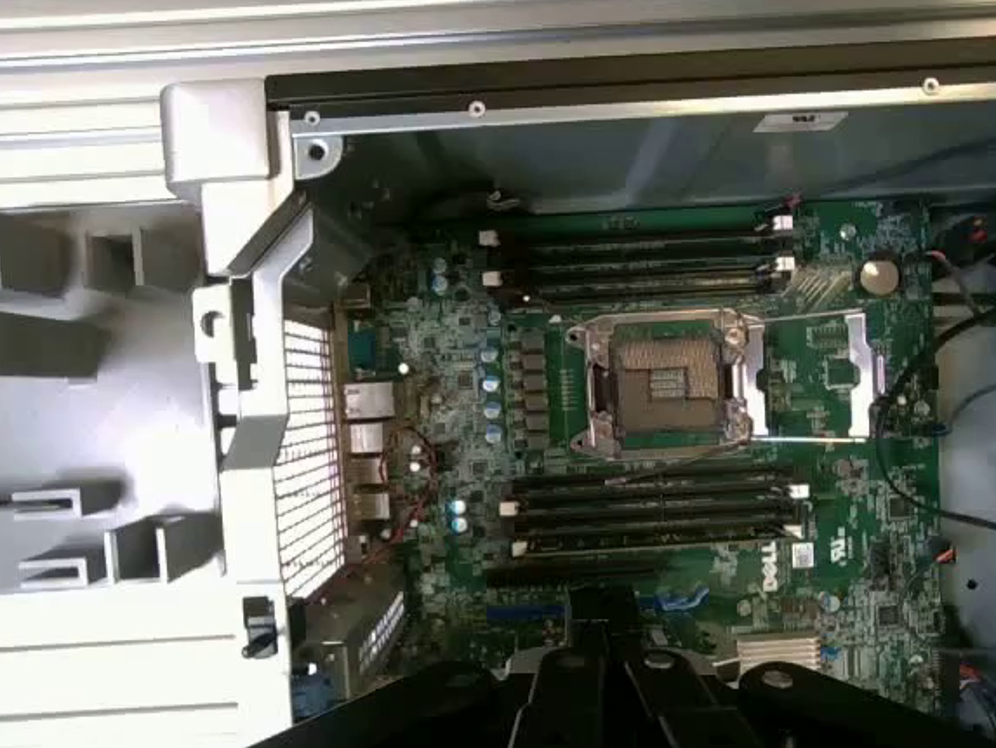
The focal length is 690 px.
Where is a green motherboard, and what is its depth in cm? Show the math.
Position in the image: (498, 400)
Edges: (378, 469), (873, 456)
Apparent size = √((873 - 378)² + (469 - 456)²) = 495 px
True size ≈ 25.9 cm
Depth = focal length × true size / apparent size = 690 × 25.9 / 495 = 36.1 cm
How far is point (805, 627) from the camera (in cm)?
36.4
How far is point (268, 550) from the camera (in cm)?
20.9
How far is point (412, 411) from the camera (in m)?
0.359
